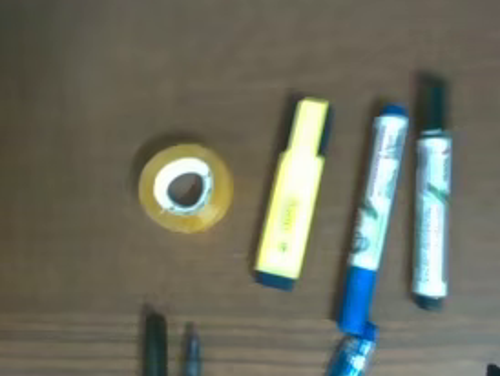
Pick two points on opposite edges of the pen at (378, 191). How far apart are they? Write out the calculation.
Real size ≈ 13.7 cm
Opposite edges: (352, 332), (394, 106)
Apparent size = √((394 − 352)² + (332 − 106)²) = 230 px
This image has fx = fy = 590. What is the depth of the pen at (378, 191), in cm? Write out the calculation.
Depth = focal length × real size ÷ apparent size = 590 × 13.7 ÷ 230 = 35.1 cm
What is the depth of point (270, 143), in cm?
38.1
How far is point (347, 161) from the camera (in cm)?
37.2
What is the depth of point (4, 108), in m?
0.411
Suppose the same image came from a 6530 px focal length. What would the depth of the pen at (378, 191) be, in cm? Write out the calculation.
Depth = focal length × real size ÷ apparent size = 6530 × 13.7 ÷ 230 = 389.0 cm
